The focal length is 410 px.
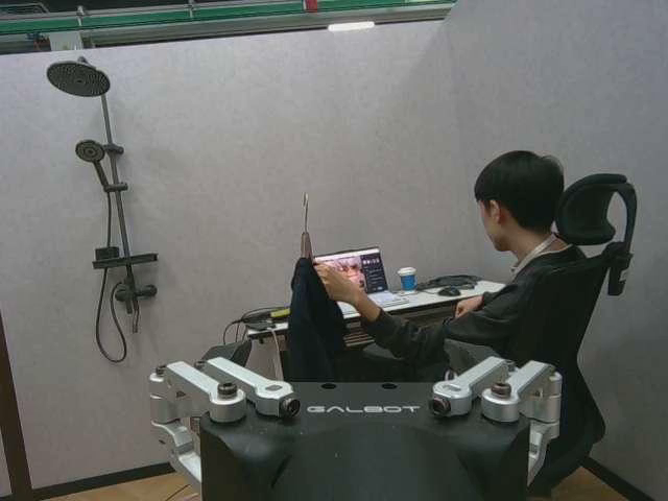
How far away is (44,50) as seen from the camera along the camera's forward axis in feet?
11.102

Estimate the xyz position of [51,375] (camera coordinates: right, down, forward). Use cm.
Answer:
(-135.9, 59.8, 198.4)

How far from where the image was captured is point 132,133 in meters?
2.026

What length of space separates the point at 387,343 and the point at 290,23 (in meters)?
3.522

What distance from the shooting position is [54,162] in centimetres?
198.3

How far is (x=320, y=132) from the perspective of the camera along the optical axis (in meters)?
2.140

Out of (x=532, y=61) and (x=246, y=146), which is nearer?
(x=532, y=61)

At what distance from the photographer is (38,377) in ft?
6.483

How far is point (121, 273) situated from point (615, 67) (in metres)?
2.152

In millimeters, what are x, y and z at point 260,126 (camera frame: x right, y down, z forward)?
(-354, -651, 2102)

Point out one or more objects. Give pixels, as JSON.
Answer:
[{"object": "garment", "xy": [311, 327]}]

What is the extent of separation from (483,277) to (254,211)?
126.2 cm

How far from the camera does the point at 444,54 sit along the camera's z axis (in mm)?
2219

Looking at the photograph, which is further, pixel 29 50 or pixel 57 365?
pixel 29 50

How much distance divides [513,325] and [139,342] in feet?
5.863

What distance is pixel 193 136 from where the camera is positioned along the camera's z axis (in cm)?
206.2

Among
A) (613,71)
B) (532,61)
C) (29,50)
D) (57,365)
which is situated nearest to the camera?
(613,71)

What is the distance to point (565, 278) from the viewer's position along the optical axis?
0.882 metres
